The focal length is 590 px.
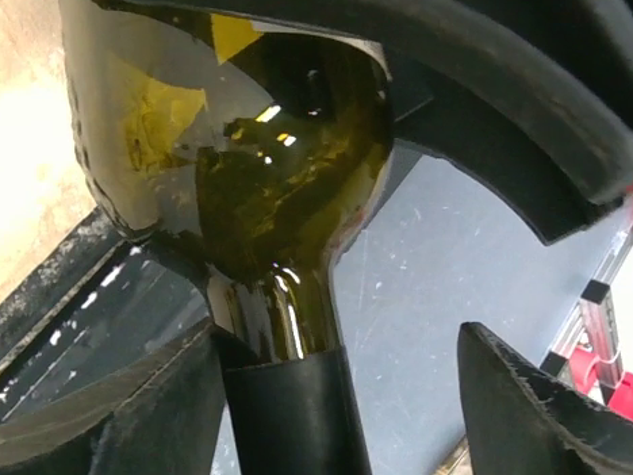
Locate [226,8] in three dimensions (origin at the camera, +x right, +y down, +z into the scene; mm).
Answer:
(-15, -38, 99)

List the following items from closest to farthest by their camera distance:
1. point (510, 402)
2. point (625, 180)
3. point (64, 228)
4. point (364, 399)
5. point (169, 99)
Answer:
point (625, 180)
point (510, 402)
point (169, 99)
point (64, 228)
point (364, 399)

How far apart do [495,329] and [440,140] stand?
437mm

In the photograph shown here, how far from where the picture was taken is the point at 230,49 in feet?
0.366

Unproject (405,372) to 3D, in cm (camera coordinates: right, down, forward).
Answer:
(7.2, 10.8, 46.5)

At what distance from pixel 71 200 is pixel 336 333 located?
16.9 cm

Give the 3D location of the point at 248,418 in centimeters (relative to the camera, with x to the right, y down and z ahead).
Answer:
(-1.4, 3.8, 12.3)

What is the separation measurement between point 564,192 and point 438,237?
286 mm

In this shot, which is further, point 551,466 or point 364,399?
point 364,399

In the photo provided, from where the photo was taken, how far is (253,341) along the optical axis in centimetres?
12.4

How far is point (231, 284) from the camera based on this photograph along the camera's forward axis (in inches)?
4.89

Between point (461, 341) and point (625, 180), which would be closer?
point (625, 180)

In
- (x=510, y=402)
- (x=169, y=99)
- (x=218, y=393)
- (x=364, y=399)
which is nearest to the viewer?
(x=510, y=402)

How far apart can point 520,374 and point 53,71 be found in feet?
0.689

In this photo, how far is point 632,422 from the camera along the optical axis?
7.9 cm

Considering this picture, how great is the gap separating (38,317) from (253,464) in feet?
0.570

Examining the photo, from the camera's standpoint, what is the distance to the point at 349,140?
0.121 meters

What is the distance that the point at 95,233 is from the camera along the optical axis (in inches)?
10.51

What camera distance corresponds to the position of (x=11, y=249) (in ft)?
0.801

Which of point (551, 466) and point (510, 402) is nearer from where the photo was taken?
point (551, 466)

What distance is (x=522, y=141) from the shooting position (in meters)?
0.159

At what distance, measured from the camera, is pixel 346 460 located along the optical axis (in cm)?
12.1

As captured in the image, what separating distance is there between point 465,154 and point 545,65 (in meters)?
0.095
